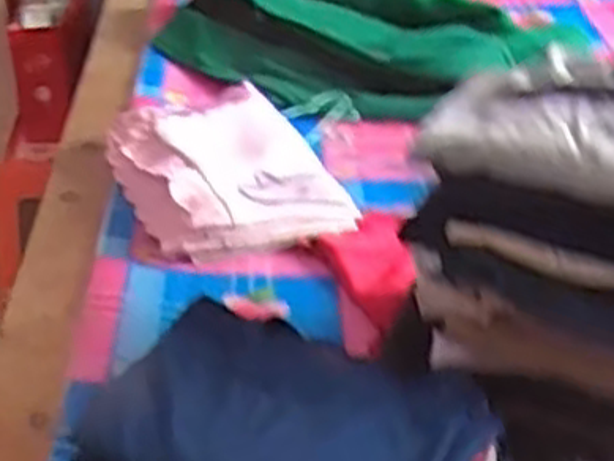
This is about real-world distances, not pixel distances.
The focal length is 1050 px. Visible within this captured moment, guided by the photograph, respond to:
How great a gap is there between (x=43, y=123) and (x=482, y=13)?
1.12 metres

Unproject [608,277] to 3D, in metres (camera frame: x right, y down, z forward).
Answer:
(0.232, 0.038, 0.868)

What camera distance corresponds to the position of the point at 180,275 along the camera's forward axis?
1.22m

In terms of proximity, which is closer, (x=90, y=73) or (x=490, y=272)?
(x=490, y=272)

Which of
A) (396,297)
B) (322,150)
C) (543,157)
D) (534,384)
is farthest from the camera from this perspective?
(322,150)

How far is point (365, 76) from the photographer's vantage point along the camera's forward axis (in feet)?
5.44

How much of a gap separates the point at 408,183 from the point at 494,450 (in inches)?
21.71

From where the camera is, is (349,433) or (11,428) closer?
(349,433)

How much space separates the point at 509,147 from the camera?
2.769 feet

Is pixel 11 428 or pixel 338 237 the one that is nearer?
pixel 11 428

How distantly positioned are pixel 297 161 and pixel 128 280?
0.945ft

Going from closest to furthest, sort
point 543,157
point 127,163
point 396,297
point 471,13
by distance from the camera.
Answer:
point 543,157 → point 396,297 → point 127,163 → point 471,13

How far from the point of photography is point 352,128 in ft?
5.03

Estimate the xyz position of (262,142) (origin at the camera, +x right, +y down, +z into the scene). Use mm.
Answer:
(-59, -113, 1388)

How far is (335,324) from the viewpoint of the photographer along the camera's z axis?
1193 mm

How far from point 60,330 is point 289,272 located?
0.28 metres

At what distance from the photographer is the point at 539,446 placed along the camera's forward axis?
981mm

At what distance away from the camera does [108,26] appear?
189.4cm

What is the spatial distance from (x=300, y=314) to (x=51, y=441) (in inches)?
13.89

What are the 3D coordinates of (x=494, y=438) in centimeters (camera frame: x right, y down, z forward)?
(15.3, 17.2, 89.5)

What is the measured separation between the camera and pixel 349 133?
1531 millimetres

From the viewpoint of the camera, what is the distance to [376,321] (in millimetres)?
1206

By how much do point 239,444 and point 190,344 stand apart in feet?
0.39
